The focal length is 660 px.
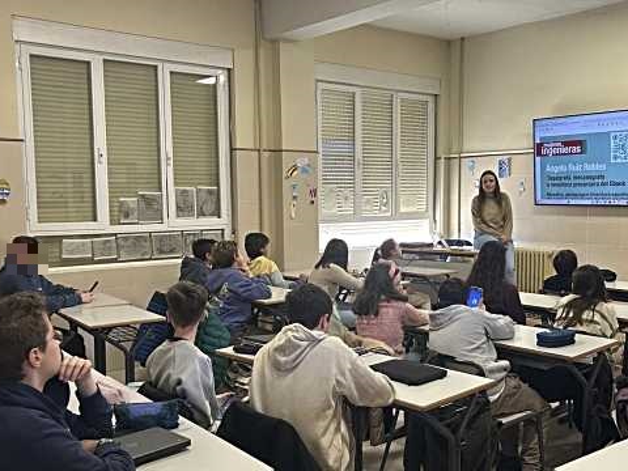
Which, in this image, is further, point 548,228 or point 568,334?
point 548,228

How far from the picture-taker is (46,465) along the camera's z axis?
148cm

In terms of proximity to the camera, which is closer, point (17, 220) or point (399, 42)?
point (17, 220)

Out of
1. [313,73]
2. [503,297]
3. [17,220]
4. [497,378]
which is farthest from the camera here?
[313,73]

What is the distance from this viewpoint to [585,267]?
3.69 meters

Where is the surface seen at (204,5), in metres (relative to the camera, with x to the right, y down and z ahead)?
(-0.98, -2.06, 5.92)

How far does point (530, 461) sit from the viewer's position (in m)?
3.28

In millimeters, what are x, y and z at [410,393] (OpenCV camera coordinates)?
(370, 605, 2511)

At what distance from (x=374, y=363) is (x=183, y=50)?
3918mm

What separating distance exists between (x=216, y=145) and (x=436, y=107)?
129 inches

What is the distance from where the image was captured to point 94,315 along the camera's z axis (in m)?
4.25

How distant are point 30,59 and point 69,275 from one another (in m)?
1.69

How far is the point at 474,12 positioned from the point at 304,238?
3.05 metres

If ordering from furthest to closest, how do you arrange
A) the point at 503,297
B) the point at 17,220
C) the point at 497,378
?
the point at 17,220, the point at 503,297, the point at 497,378

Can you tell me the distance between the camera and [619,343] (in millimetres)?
3436

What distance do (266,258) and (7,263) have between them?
1946 mm

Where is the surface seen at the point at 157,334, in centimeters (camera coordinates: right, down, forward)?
(-91, 57, 385)

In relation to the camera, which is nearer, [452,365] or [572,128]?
[452,365]

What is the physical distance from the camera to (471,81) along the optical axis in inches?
319

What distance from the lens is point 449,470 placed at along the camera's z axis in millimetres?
2646

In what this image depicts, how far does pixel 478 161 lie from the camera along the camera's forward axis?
801 centimetres

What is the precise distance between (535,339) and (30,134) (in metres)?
3.99

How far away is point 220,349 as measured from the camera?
10.9 feet
